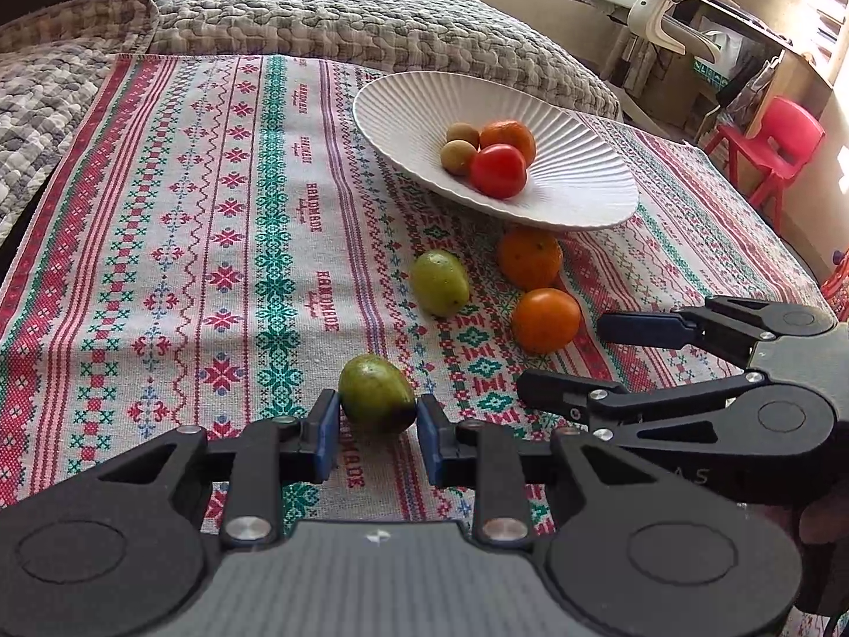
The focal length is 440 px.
<question>the green fruit at [437, 274], width
A. 2.7 cm
B. 4.7 cm</question>
<answer>A</answer>
<question>Out of the green fruit at [437, 274] and the red tomato, which one is the farther away?
A. the red tomato
B. the green fruit</question>
<answer>A</answer>
